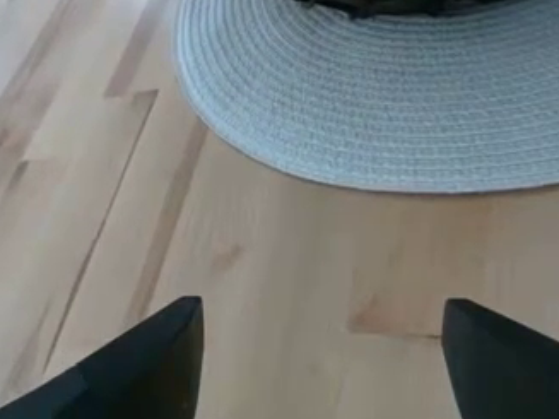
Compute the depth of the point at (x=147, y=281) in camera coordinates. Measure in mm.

That's 241 mm.

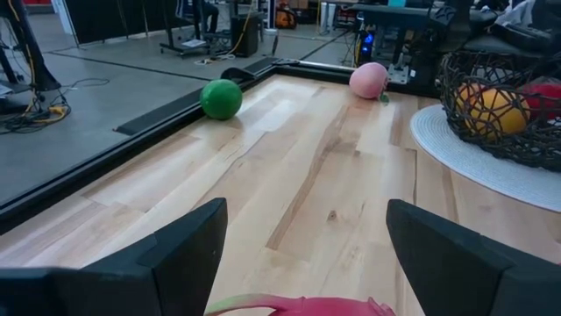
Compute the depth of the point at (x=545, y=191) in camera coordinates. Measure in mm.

That's 360 mm.

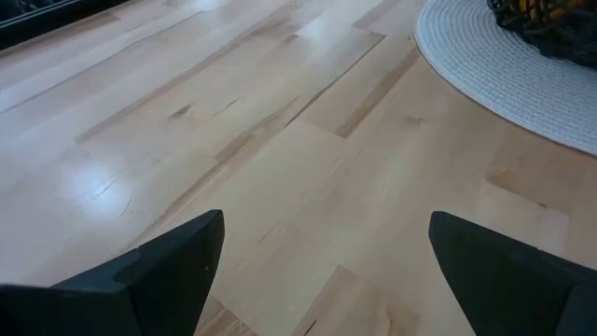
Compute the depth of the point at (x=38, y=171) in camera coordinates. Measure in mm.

That's 212 mm.

